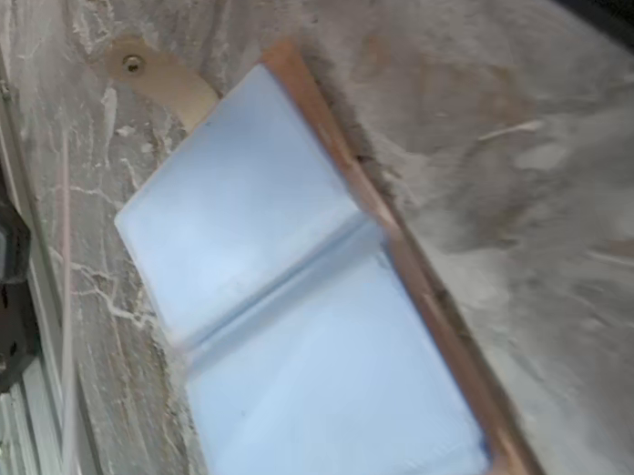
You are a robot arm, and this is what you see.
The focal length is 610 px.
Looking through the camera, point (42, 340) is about 35.0 cm away.
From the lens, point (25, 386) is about 36.1 cm away.
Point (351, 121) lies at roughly 22.3 cm from the camera.
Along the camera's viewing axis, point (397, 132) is 21.3 cm out.
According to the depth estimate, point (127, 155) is 30.8 cm from the camera.
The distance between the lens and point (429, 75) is 20.8 cm.
